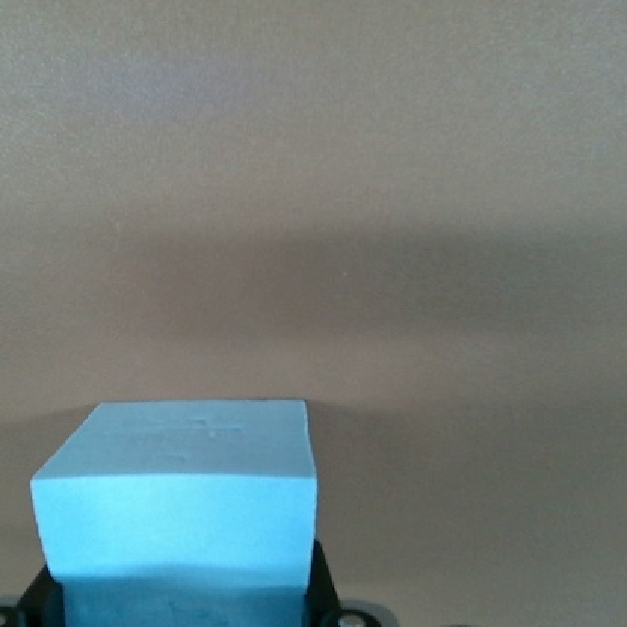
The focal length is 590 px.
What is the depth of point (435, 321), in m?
0.171
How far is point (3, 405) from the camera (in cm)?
17.7
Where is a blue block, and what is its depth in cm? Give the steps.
Pixel: (177, 505)
Endpoints: (46, 558), (308, 558)
Span in pixels = 308 - 46 = 262 px
Physical span ≈ 5.8 cm
Depth = focal length · physical span / span in pixels = 590 · 5.8 / 262 = 13.1 cm
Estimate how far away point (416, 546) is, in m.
0.192
